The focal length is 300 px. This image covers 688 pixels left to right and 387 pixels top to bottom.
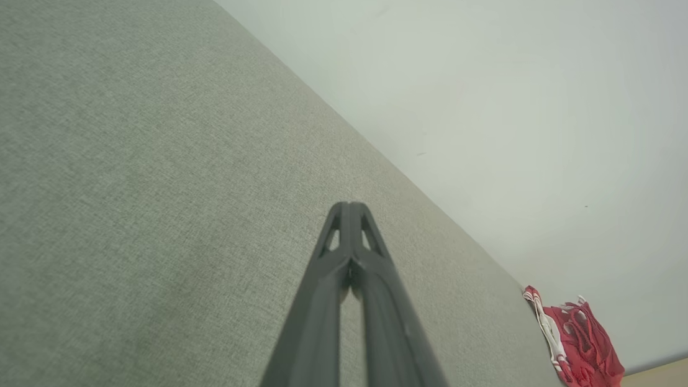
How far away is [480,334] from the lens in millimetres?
339

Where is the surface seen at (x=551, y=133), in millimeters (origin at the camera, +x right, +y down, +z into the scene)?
(437, -126, 635)

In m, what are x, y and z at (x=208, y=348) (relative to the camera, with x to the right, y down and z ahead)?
(-0.069, 0.080, 0.149)

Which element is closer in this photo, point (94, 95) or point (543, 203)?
point (94, 95)

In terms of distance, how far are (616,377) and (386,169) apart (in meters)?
0.512

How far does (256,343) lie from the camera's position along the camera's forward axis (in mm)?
166

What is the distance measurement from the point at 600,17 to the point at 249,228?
0.691 meters

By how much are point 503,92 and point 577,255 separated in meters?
0.525

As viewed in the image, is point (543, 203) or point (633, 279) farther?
point (633, 279)

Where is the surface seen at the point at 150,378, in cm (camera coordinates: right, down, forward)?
(-8.6, 8.3, 12.6)

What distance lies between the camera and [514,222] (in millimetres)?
761

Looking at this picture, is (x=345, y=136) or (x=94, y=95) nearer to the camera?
(x=94, y=95)

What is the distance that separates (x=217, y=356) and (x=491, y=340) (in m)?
0.325

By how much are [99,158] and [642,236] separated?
3.575 feet

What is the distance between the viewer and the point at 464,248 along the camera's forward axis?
478 mm

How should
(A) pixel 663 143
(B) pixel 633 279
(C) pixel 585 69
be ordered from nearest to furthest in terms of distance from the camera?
1. (C) pixel 585 69
2. (A) pixel 663 143
3. (B) pixel 633 279

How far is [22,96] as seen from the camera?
15.0 cm

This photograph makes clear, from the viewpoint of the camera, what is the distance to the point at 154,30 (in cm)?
26.0

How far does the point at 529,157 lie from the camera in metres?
0.666

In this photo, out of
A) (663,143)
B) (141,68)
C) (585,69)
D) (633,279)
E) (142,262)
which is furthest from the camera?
(633,279)

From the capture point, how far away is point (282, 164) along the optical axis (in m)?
0.262

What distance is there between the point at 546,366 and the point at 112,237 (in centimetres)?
56.9

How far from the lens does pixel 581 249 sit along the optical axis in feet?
2.591
